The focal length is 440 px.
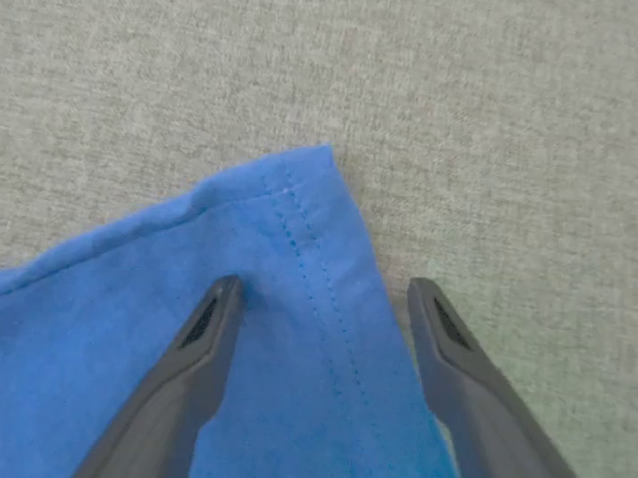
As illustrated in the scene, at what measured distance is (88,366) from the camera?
9.6 cm

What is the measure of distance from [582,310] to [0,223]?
0.147 m

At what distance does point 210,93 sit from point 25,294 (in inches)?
2.56

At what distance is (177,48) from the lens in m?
0.116

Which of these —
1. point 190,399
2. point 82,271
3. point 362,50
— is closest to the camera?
point 190,399

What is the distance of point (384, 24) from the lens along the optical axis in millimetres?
124

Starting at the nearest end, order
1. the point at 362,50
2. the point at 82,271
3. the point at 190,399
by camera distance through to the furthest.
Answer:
the point at 190,399
the point at 82,271
the point at 362,50

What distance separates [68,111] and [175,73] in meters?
0.028

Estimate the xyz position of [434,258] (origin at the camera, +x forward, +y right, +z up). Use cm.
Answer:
(11.2, 3.0, -0.5)

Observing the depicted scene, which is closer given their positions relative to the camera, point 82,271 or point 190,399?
point 190,399

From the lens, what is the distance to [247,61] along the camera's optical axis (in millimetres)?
117

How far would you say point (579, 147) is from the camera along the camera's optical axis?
0.405 ft

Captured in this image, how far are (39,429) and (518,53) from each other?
15.7cm

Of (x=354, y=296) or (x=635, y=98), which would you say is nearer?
(x=354, y=296)

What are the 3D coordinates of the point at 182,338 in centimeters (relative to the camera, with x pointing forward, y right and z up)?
(8.4, -2.6, -1.9)

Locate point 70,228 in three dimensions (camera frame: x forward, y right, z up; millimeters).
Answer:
(104, -59, 2)

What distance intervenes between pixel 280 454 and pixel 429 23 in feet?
0.400

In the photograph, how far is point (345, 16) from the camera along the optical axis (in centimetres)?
12.3

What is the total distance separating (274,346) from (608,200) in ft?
0.331

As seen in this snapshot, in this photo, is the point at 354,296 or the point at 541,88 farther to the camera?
the point at 541,88

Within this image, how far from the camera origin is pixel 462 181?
0.117 m

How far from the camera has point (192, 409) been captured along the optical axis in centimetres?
7.5

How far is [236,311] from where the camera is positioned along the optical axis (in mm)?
95
